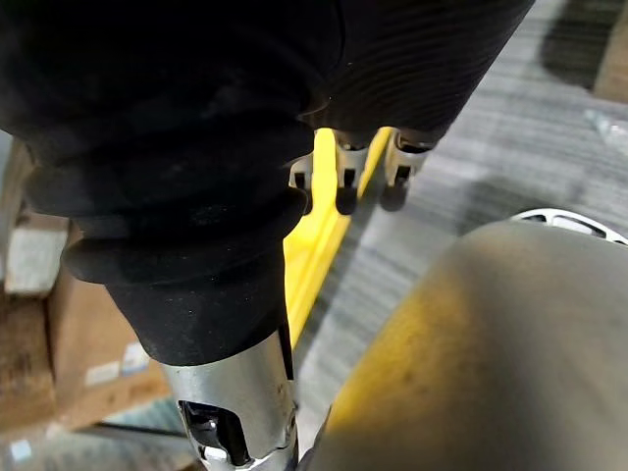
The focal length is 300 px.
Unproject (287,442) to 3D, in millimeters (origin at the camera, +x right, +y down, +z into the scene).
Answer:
(-6, 67, 101)

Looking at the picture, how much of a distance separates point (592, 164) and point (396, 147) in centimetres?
50.0

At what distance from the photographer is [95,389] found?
0.542 meters

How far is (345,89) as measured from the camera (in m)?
0.080

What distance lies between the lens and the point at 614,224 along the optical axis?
0.428 meters

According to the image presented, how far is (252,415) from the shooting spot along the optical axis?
8.7 cm

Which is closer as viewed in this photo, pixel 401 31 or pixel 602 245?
pixel 401 31

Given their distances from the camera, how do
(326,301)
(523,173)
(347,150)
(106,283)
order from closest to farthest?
1. (106,283)
2. (347,150)
3. (523,173)
4. (326,301)

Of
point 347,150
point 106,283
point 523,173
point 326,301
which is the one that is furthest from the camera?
point 326,301

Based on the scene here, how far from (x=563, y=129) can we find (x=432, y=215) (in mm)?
233

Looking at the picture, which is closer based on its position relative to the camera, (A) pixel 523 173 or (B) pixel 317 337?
(A) pixel 523 173

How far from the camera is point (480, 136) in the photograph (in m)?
0.522

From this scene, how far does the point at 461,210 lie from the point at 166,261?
58.7 centimetres

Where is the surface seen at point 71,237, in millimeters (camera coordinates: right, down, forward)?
(-318, -12, 401)

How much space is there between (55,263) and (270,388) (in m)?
0.461

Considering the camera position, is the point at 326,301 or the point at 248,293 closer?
the point at 248,293

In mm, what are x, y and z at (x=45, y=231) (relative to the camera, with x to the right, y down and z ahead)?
(-333, -20, 377)

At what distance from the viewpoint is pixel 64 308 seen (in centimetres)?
44.4

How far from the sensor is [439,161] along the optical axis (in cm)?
56.1

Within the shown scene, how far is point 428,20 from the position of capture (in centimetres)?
5.9

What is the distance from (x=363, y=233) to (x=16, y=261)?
57.2 cm

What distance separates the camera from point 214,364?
0.256ft

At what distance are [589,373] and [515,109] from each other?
1.771ft
